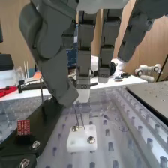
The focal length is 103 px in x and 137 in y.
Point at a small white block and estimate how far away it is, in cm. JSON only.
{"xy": [80, 145], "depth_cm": 13.0}
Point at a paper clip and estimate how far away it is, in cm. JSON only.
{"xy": [79, 117], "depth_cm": 20.8}
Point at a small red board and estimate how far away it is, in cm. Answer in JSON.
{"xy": [23, 127], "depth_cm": 15.4}
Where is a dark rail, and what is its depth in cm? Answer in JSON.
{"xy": [39, 125], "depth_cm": 18.3}
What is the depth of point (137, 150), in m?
0.122
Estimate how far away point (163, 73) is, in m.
2.592
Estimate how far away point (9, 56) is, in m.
1.202
